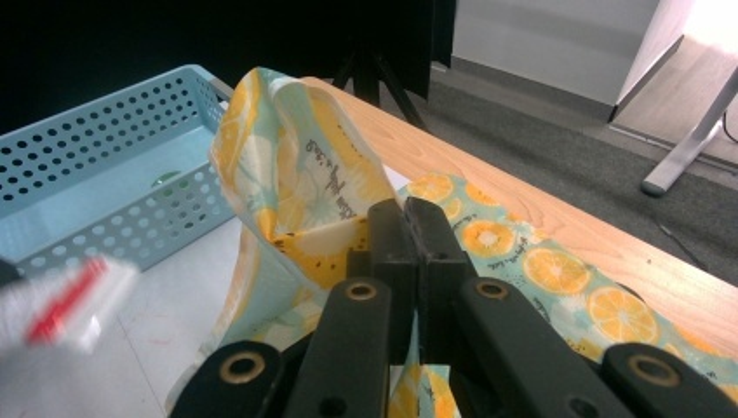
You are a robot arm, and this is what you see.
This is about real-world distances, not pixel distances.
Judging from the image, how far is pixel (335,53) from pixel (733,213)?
141.0 cm
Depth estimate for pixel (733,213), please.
114.5 cm
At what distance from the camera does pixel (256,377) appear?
5.5 cm
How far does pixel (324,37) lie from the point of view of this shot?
136.1 cm
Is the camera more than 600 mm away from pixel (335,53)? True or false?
True
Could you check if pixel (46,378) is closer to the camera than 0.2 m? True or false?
False
